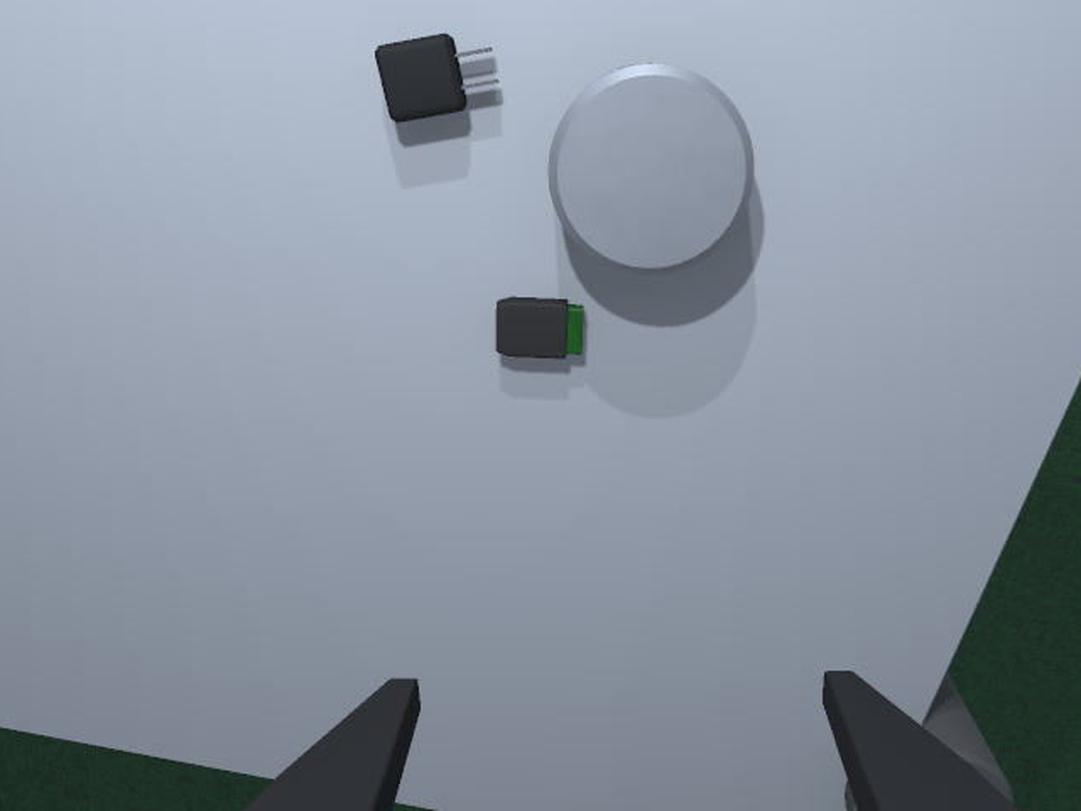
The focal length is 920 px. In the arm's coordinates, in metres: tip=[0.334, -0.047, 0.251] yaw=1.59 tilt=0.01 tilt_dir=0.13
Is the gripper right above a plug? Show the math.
Plug: pixel (539, 328)
Going straight down, the gripper lands at: (610, 285)
Offset right in the image ≈ -0.033 m
Offset up in the image ≈ -0.016 m
Image right, in the arm's axes = (cos(yaw), sin(yaw)) = (cos(1.59), sin(1.59)) = (-0.019, 1.000)
Image up, in the arm's axes = (-sin(yaw), cos(yaw)) = (-1.000, -0.019)
Move = offset right × image right + offset up × image up = -0.033 × (-0.019, 1.000) + (-0.016) × (-1.000, -0.019) = (0.017, -0.033) m
New position = tip + move = (0.334, -0.047) + (0.017, -0.033) = (0.351, -0.080) m
Length of the move = √(0.017² + (-0.033)²) = 0.037 m
Lined up (within 0.02 m)? 0.037 ≥ 0.02, so no
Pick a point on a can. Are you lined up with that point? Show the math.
Can: pixel (651, 169)
Going straight down, the gripper lands at: (610, 285)
Offset right in the image ≈ 0.017 m
Offset up in the image ≈ 0.056 m
Image right, in the arm's axes = (cos(yaw), sin(yaw)) = (cos(1.59), sin(1.59)) = (-0.019, 1.000)
Image up, in the arm's axes = (-sin(yaw), cos(yaw)) = (-1.000, -0.019)
Move = offset right × image right + offset up × image up = 0.017 × (-0.019, 1.000) + 0.056 × (-1.000, -0.019) = (-0.056, 0.016) m
New position = tip + move = (0.334, -0.047) + (-0.056, 0.016) = (0.278, -0.031) m
Length of the move = √((-0.056)² + 0.016²) = 0.058 m
Lined up (within 0.02 m)? 0.058 ≥ 0.02, so no
